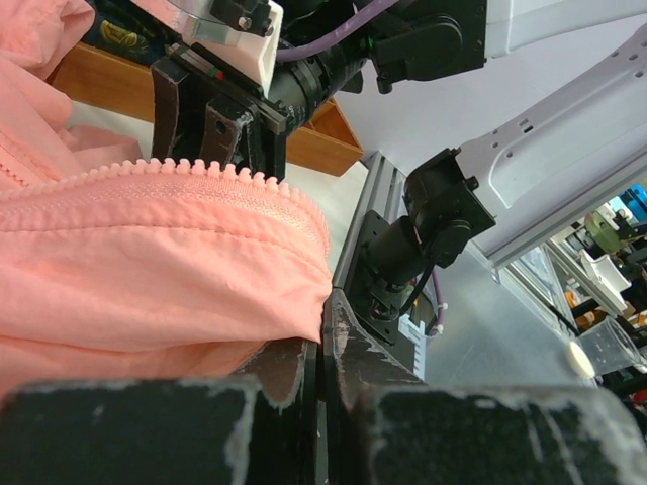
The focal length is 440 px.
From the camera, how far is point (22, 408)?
33 mm

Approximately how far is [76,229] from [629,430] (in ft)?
0.386

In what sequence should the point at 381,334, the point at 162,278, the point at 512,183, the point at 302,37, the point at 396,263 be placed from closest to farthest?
the point at 162,278
the point at 302,37
the point at 512,183
the point at 381,334
the point at 396,263

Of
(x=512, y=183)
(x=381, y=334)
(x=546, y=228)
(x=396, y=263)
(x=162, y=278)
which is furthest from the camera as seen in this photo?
(x=546, y=228)

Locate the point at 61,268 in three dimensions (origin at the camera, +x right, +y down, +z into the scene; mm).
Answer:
(-66, 7, 111)

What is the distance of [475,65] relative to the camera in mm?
285

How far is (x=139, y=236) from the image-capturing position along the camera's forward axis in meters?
0.106

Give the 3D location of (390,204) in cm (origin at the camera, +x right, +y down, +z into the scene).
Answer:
(9.9, -5.6, 64.6)

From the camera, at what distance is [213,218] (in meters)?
0.108

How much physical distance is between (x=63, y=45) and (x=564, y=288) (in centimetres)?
114.1

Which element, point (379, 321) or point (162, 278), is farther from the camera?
point (379, 321)

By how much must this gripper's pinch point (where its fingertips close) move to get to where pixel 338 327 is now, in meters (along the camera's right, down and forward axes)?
(0.003, 0.002, -0.043)

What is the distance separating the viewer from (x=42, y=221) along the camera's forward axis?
0.113 metres

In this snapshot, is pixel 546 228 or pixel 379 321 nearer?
pixel 379 321

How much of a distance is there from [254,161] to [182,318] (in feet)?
0.523

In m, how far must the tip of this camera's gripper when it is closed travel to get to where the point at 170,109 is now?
0.153

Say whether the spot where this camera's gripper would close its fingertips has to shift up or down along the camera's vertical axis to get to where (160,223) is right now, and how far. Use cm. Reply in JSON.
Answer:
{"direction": "up", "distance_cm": 2.4}

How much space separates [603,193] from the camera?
69.5 cm

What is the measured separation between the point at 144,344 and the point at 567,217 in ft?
2.551

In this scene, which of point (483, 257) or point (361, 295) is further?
point (483, 257)

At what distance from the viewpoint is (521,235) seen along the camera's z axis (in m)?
0.781

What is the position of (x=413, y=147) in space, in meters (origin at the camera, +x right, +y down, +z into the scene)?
(0.154, -0.162, 0.741)

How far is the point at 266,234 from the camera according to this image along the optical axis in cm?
11.1

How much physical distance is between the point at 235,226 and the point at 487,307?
62.6 cm

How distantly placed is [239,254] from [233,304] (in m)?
0.013

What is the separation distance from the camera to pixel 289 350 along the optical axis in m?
0.093

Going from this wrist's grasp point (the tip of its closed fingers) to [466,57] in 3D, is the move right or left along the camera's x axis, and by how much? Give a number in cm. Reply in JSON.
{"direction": "right", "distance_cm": 9.2}
